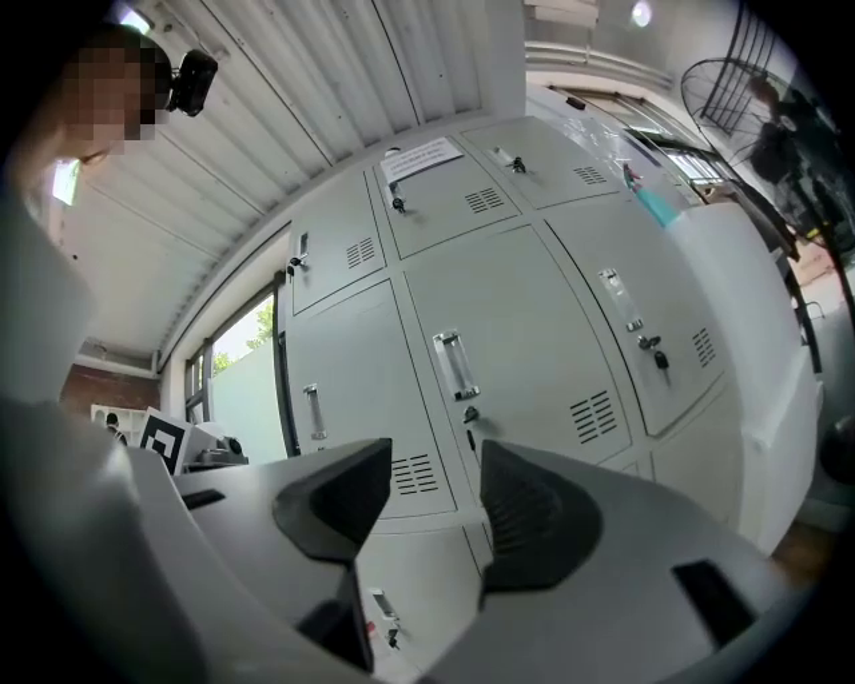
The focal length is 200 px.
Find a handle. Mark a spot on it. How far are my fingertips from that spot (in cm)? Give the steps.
Where the fingertips would meet: pixel (420, 438), depth ≈ 10.7 cm
Handle: pixel (446, 342), depth ≈ 31.8 cm
Forward = object depth - fingertip depth = 31.8 - 10.7 = 21.1 cm
Right of the fingertips ≈ 2.9 cm
Down from the fingertips ≈ -5.4 cm
Total distance = √(forward² + right² + down²) = √(21.1² + 2.9² + (-5.4)²) = 22.0 cm
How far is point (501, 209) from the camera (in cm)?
35.1
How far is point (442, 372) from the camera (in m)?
0.310
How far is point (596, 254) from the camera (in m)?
0.285
